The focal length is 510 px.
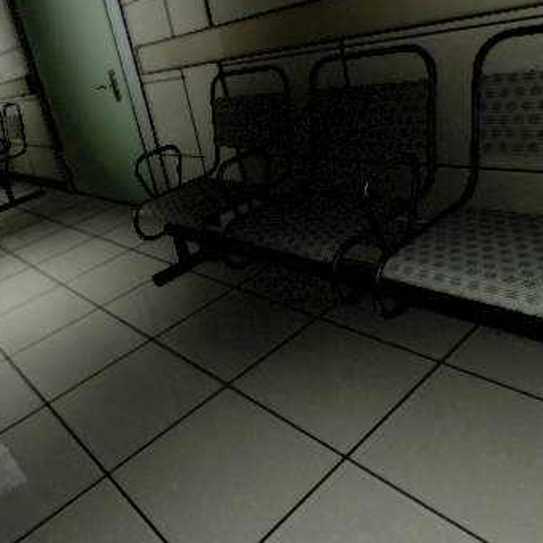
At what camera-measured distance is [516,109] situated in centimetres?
165

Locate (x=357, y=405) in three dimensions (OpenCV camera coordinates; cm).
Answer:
(24, 40, 171)

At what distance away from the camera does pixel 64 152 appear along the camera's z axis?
445 cm

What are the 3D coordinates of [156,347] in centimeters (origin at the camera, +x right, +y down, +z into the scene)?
(-49, 32, 214)

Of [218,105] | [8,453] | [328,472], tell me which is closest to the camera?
[328,472]

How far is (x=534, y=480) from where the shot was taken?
4.66 feet

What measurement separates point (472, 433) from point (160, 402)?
0.97 meters

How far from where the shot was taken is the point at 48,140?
468 cm

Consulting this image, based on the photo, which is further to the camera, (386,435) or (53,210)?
(53,210)

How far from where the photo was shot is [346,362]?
6.22 ft

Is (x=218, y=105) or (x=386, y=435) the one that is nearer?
(x=386, y=435)

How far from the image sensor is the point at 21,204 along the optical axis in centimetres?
476

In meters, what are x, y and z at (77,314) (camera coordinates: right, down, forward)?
(-1.00, 0.22, 2.51)

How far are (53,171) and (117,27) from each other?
7.82ft

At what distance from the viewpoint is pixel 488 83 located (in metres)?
1.68

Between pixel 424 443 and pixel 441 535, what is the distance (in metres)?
0.27

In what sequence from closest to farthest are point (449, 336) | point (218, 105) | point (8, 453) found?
point (8, 453) < point (449, 336) < point (218, 105)

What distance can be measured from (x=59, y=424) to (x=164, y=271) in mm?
1046

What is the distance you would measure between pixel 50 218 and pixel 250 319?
269 centimetres

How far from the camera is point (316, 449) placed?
5.16 ft

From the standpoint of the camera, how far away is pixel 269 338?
6.85 feet

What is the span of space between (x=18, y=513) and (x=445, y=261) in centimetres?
141

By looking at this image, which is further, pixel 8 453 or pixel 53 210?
pixel 53 210
